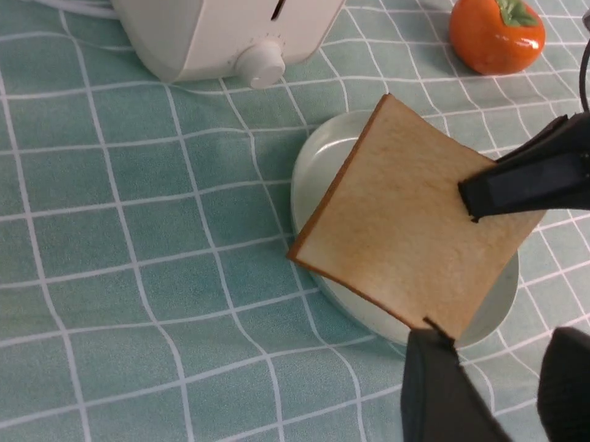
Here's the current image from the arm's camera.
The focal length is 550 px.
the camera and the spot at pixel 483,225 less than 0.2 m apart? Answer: No
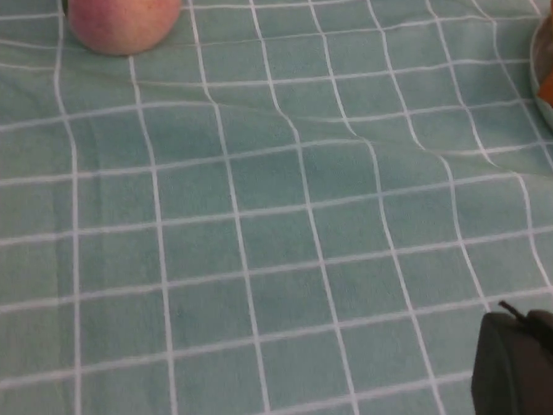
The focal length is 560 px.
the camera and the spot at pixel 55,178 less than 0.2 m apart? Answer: No
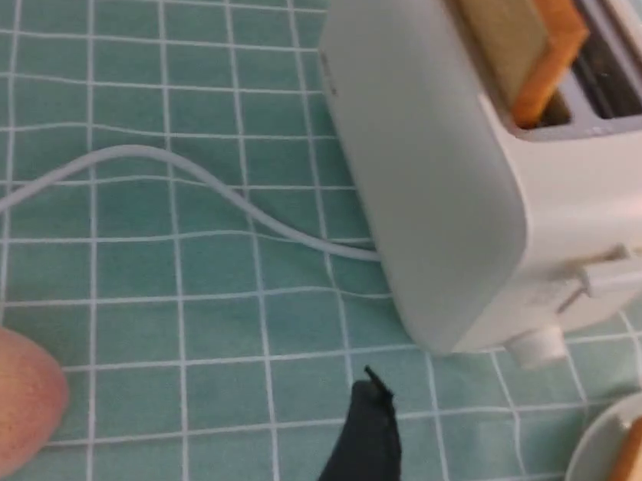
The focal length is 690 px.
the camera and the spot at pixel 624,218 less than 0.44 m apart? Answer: Yes
